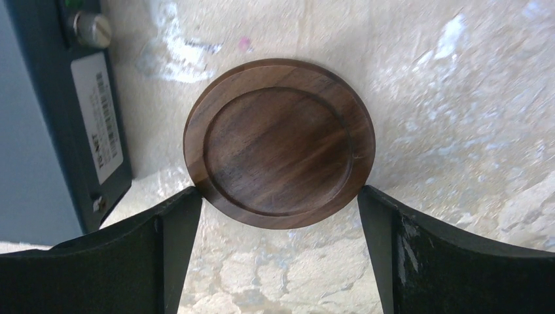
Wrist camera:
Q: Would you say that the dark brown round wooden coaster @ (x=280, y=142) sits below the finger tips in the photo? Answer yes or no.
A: No
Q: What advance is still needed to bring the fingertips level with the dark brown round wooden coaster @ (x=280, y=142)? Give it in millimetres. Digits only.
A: 6
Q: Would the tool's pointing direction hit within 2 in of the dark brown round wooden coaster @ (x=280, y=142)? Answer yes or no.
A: Yes
